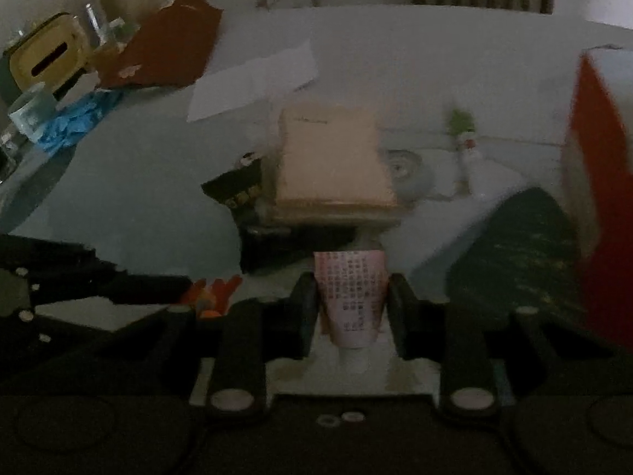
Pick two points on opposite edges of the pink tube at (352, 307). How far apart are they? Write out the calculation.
True size ≈ 3.3 cm
Endpoints: (351, 251), (354, 348)
Apparent size = √((354 − 351)² + (348 − 251)²) = 97 px
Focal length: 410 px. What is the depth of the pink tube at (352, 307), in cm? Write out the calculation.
Depth = focal length × true size ÷ apparent size = 410 × 3.3 ÷ 97 = 13.9 cm
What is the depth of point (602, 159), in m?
0.209
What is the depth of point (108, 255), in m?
0.327
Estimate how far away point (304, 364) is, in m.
0.234
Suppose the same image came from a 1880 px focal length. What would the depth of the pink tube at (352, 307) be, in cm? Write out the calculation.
Depth = focal length × true size ÷ apparent size = 1880 × 3.3 ÷ 97 = 64.0 cm
